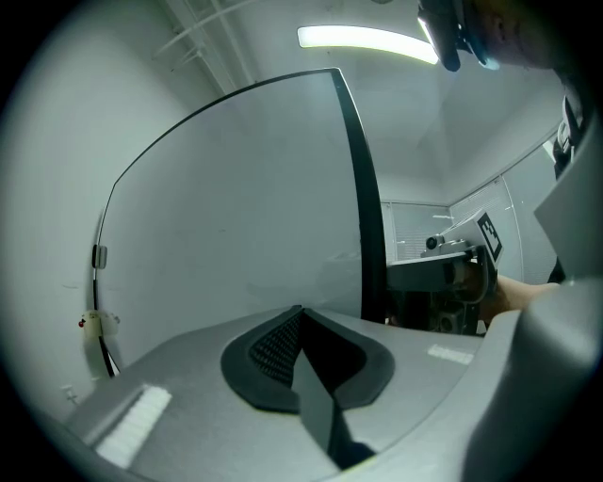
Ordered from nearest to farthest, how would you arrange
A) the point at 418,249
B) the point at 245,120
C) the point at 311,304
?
the point at 311,304 → the point at 245,120 → the point at 418,249

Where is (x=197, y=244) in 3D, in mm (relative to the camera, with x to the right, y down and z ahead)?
(-125, 6, 148)

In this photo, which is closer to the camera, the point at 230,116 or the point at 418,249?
the point at 230,116

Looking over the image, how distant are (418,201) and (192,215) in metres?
2.94

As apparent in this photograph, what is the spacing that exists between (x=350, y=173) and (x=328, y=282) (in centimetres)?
10.1

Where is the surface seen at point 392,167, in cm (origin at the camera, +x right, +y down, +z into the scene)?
(165.1, -132.9, 218.0)

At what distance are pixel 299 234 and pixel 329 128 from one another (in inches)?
5.08

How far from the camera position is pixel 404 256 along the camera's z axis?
1.95 meters

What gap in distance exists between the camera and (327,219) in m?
0.12

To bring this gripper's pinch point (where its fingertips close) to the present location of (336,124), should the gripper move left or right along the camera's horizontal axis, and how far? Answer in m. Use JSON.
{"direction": "right", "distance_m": 0.033}

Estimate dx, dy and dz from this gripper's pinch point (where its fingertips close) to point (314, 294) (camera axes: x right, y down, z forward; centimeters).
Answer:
(0.2, -0.9, 0.2)

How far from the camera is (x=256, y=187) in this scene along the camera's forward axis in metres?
0.14

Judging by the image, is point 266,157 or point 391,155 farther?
point 391,155

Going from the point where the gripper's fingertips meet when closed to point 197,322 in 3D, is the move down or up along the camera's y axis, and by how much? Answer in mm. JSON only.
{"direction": "down", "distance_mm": 45}

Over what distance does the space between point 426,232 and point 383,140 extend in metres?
1.90

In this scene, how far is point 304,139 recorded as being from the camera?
140 mm

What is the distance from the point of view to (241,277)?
12.8cm

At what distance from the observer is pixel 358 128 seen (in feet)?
0.44

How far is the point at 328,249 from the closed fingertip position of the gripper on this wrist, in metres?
0.05

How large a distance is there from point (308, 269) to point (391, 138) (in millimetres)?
3276

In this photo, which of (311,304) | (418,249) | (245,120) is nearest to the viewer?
(311,304)

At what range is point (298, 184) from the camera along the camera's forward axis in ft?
0.43

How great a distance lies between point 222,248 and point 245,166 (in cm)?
9.9

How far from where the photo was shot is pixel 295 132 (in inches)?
5.74

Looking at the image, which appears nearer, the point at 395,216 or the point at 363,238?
the point at 363,238

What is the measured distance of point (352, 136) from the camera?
131 millimetres

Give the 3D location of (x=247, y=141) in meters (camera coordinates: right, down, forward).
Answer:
(-0.073, -0.131, 0.161)
